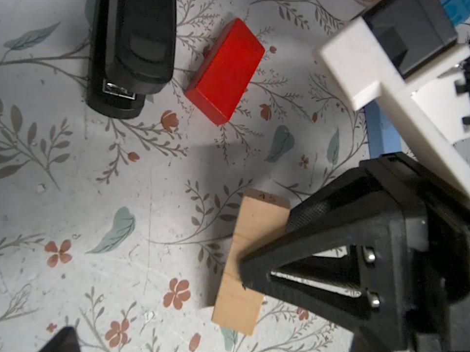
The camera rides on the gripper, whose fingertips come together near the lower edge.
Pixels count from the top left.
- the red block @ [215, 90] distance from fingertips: 13 centimeters
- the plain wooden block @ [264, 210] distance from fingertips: 8 centimeters
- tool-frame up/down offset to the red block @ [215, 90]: 3 centimeters up
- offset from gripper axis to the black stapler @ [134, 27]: 3 centimeters to the left / 7 centimeters up
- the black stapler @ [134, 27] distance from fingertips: 12 centimeters
